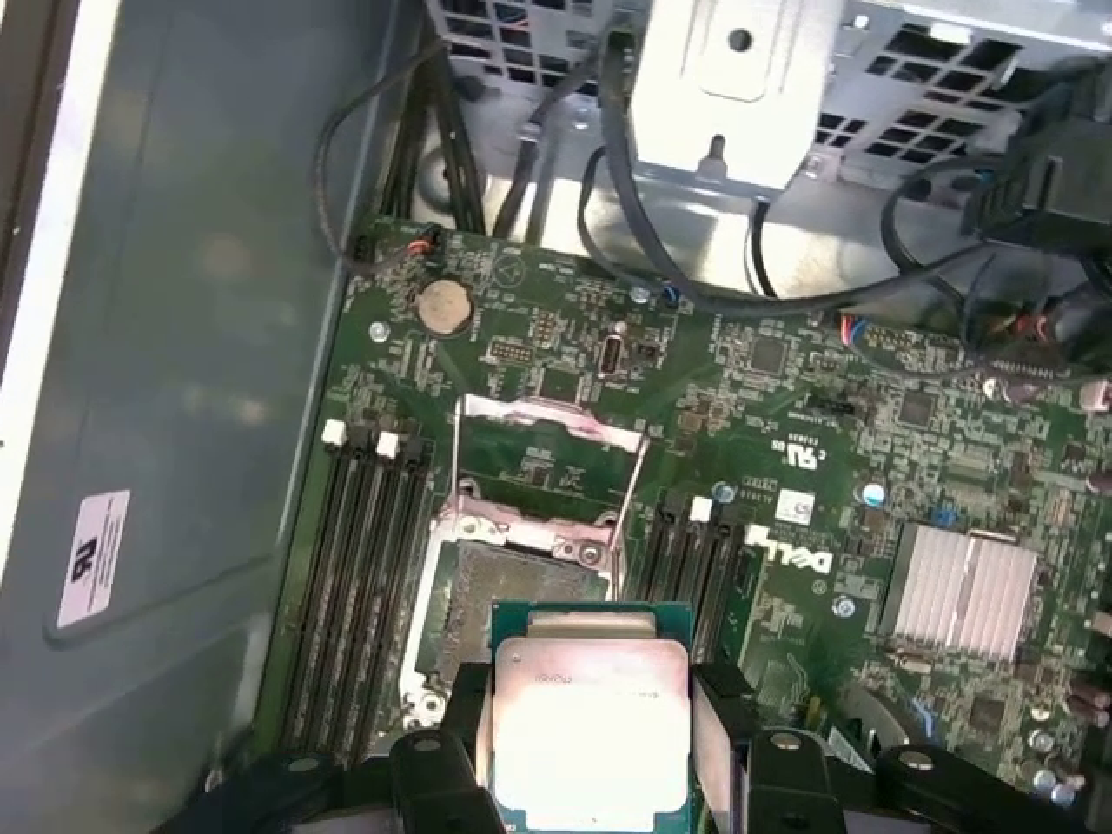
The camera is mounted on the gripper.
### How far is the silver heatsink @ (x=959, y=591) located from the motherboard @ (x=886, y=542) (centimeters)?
Close to 2.9 cm.

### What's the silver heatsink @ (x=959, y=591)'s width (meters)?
Something like 0.047 m.

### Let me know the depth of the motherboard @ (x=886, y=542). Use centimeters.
Around 25.9 cm.

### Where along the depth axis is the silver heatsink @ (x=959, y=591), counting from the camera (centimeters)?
I'd estimate 24.6 cm.

